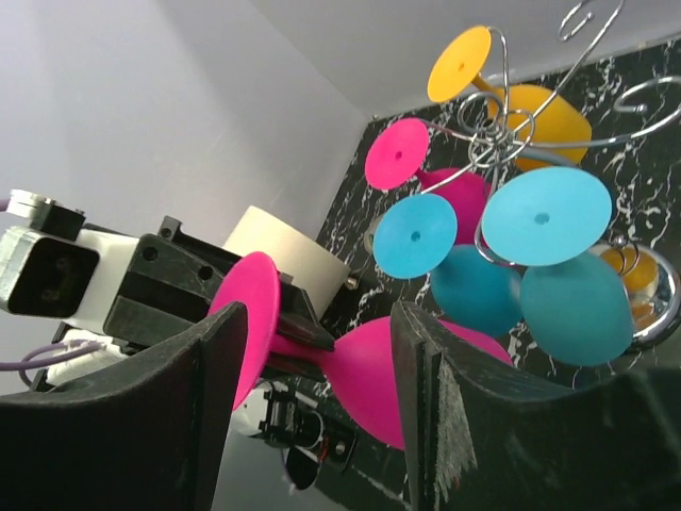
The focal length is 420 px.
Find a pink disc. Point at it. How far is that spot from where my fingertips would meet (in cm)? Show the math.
Where the fingertips would meet: at (318, 306), depth ≈ 14.9 cm
Pink disc: at (398, 151), depth ≈ 40.2 cm
Ahead = object depth − fingertip depth = 40.2 − 14.9 = 25.3 cm
Right of the fingertips ≈ 6.3 cm
Down from the fingertips ≈ -12.0 cm
Distance = √(ahead² + right² + down²) = √(25.3² + 6.3² + (-12.0)²) = 28.7 cm
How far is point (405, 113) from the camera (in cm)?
104.7
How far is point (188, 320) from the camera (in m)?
0.229
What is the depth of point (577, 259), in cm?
30.3
